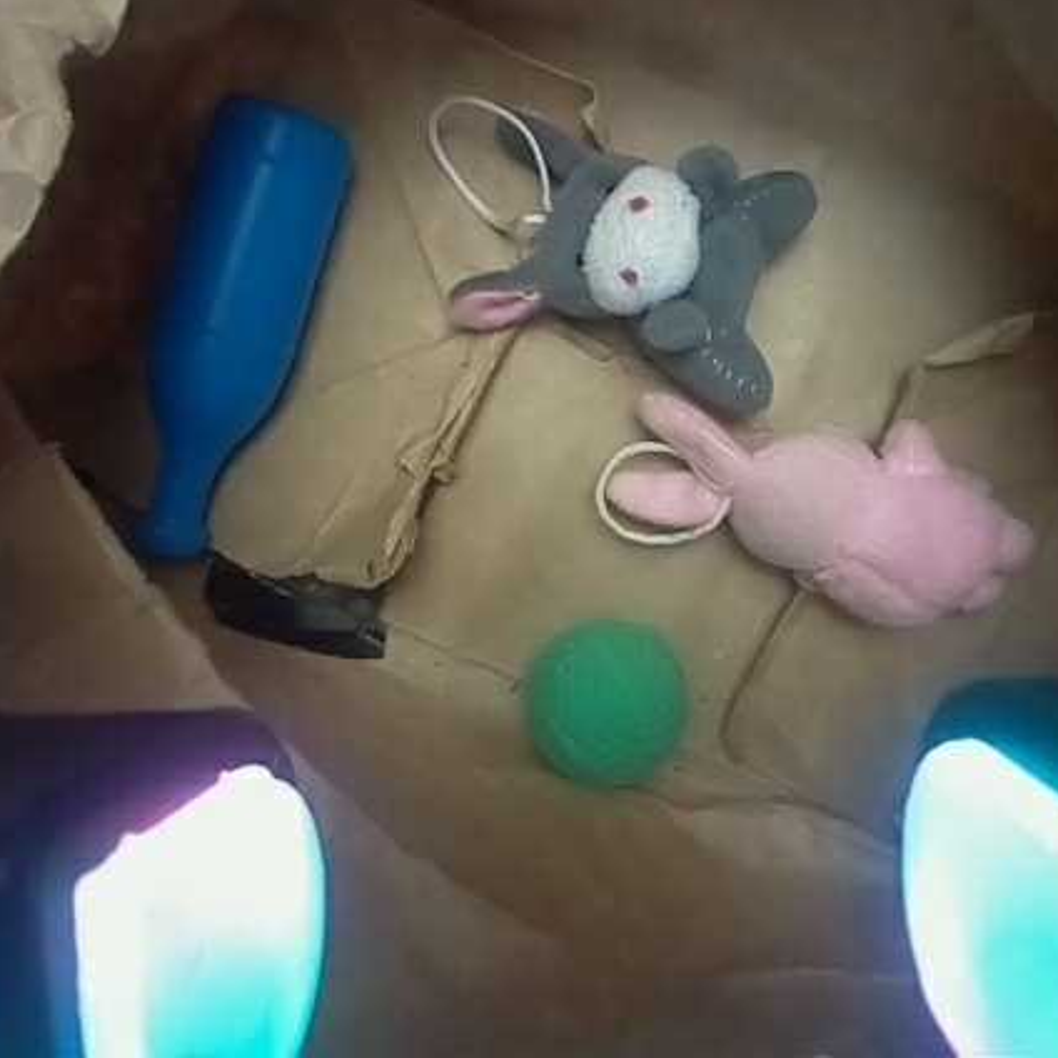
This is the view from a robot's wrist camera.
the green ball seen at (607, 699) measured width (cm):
4.0
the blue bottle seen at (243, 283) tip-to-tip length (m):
0.114
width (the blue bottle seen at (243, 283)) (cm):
3.4
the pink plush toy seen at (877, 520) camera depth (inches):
7.4
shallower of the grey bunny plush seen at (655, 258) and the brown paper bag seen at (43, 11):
brown paper bag
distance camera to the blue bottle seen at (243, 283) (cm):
19.5
